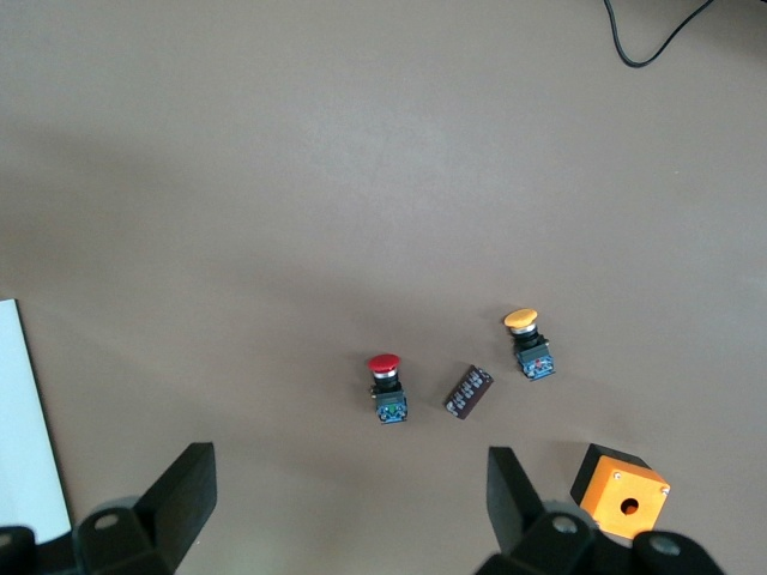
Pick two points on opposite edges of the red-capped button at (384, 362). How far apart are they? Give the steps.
True size ~ 3.7 cm
Endpoints: (368, 365), (399, 361)
Apparent size = sqrt((399 - 368)**2 + (365 - 361)**2) = 31 px
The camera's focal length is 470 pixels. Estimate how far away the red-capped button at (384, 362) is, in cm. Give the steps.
Depth = focal length * true size / apparent size = 470 * 3.7 / 31 = 56.1 cm
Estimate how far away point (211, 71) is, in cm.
52.2
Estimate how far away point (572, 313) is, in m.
0.559
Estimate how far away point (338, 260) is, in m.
0.554
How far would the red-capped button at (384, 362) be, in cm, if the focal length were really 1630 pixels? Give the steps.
Depth = focal length * true size / apparent size = 1630 * 3.7 / 31 = 194.5 cm
